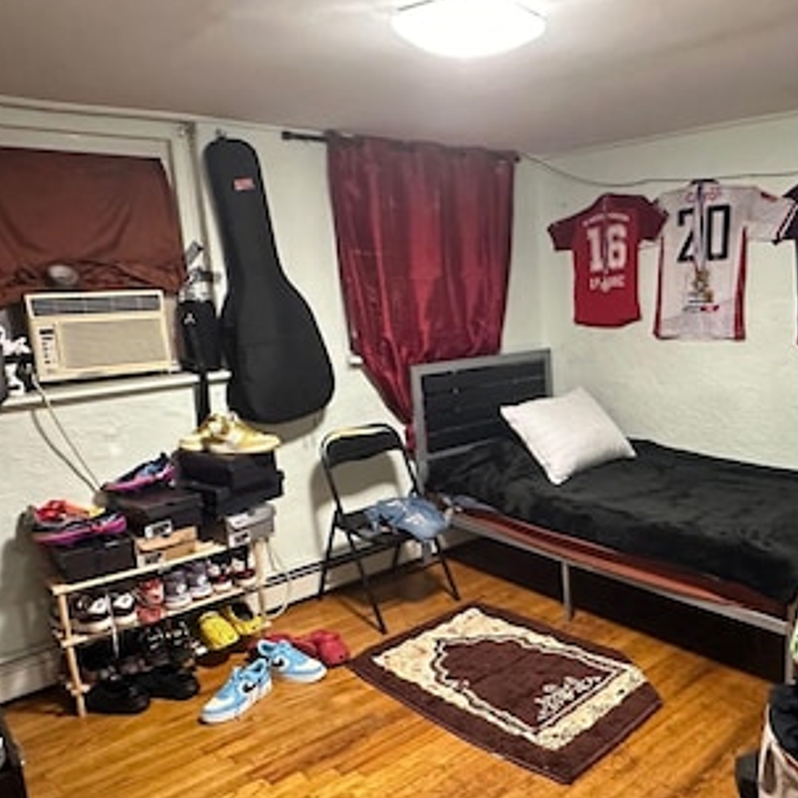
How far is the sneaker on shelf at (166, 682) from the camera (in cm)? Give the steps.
Endpoints: (139, 678), (200, 684)
True size ≈ 22.5 cm
Apparent size = √((200 - 139)² + (684 - 678)²) = 61 px
Focal length ≈ 760 px
Distance = focal length × true size / apparent size = 760 × 22.5 / 61 = 280.3 cm
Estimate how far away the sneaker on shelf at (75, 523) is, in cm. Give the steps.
Endpoints: (23, 520), (127, 526)
True size ≈ 36.2 cm
Apparent size = √((127 - 23)² + (526 - 520)²) = 104 px
Distance = focal length × true size / apparent size = 760 × 36.2 / 104 = 264.5 cm
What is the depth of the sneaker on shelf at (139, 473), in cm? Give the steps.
Endpoints: (101, 492), (173, 458)
True size ≈ 30.8 cm
Apparent size = √((173 - 101)² + (492 - 458)²) = 80 px
Distance = focal length × true size / apparent size = 760 × 30.8 / 80 = 292.6 cm
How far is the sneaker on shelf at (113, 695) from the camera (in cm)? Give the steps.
Endpoints: (85, 696), (147, 697)
True size ≈ 22.4 cm
Apparent size = √((147 - 85)² + (697 - 696)²) = 62 px
Distance = focal length × true size / apparent size = 760 × 22.4 / 62 = 274.6 cm
